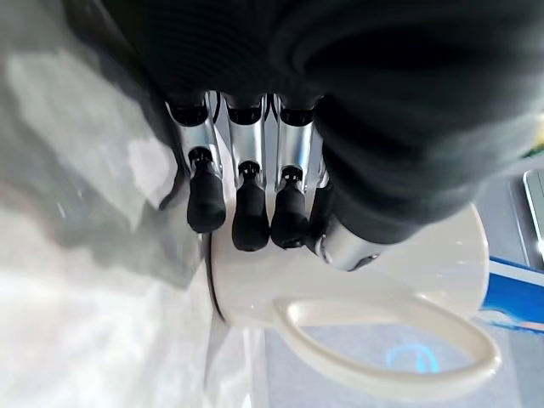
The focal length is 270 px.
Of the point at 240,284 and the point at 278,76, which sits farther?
the point at 240,284

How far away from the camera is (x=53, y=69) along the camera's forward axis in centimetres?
7.2

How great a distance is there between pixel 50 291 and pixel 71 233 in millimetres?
16

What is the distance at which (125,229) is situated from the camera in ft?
0.319

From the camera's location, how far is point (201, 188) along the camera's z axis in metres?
0.126

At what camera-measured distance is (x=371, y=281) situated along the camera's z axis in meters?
0.132

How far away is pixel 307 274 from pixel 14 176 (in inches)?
4.53

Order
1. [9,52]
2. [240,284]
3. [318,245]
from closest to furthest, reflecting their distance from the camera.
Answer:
[9,52] < [318,245] < [240,284]

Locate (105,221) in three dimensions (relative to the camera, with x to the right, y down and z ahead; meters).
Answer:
(-0.057, 0.001, 0.089)

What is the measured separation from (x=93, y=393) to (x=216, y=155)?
0.110 m

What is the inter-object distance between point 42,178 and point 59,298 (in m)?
0.032

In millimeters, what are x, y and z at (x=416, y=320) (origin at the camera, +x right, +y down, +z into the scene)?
(68, 49, 131)

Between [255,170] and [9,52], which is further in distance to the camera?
[255,170]

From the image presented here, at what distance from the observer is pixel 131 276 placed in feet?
0.325

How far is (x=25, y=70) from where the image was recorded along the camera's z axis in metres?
0.064

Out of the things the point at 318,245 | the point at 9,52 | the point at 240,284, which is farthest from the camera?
the point at 240,284

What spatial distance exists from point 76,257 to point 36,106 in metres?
0.041

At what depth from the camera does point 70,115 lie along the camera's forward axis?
7.7 centimetres

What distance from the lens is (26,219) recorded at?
64 millimetres

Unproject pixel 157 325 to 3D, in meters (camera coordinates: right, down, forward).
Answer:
(-0.051, 0.045, 0.114)

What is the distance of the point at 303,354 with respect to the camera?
0.127m

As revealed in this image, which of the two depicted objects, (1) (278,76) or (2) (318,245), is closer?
(1) (278,76)

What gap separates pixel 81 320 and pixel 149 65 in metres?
0.076
